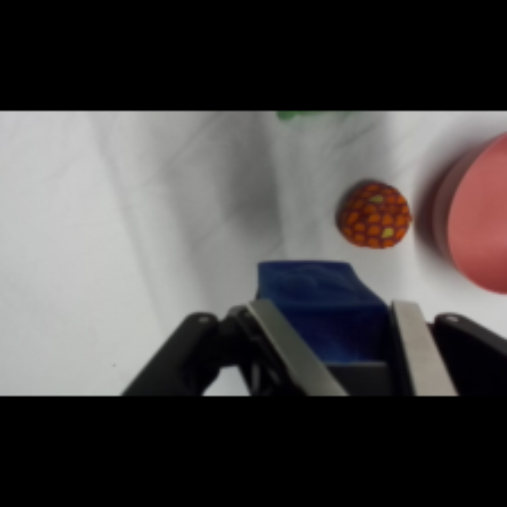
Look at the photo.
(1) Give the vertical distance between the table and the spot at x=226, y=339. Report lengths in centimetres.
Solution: 23.2
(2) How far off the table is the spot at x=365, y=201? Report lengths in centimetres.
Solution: 3.8
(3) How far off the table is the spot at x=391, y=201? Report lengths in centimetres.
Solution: 4.1
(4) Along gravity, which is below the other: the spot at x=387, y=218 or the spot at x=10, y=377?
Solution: spot at x=10, y=377
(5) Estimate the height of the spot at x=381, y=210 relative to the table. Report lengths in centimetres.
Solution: 5.0
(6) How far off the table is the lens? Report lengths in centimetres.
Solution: 32.7
